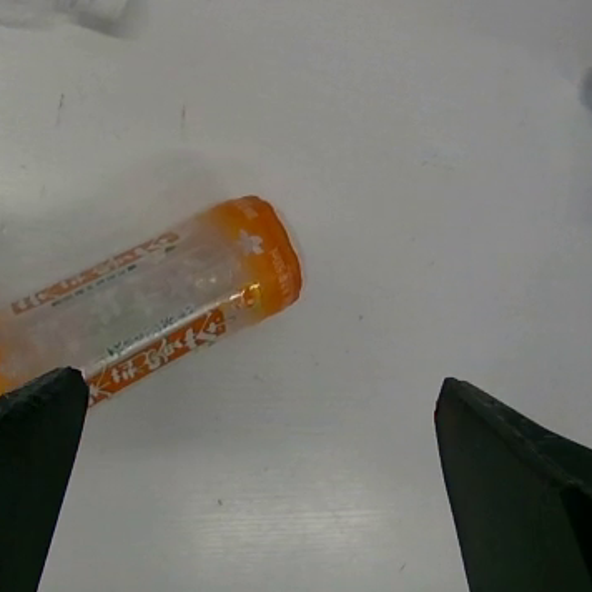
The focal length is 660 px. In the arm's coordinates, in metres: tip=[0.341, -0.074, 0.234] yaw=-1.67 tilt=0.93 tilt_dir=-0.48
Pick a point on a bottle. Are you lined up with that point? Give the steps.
Bottle: at (215, 273)
Going straight down, the gripper lands at: (117, 334)
Error right in the picture ≈ 0.045 m
Error up in the picture ≈ 0.028 m
Picture right, in the arm's axes = (cos(yaw), sin(yaw)) = (cos(-1.67), sin(-1.67)) = (-0.099, -0.995)
Picture up, in the arm's axes = (-sin(yaw), cos(yaw)) = (0.995, -0.099)
Move = error right × picture right + error up × picture up = 0.045 × (-0.099, -0.995) + 0.028 × (0.995, -0.099) = (0.023, -0.048) m
New position = tip + move = (0.341, -0.074) + (0.023, -0.048) = (0.364, -0.122) m
Length of the move = √(0.023² + (-0.048)²) = 0.053 m
Lined up (within 0.02 m)? 0.053 ≥ 0.02, so no
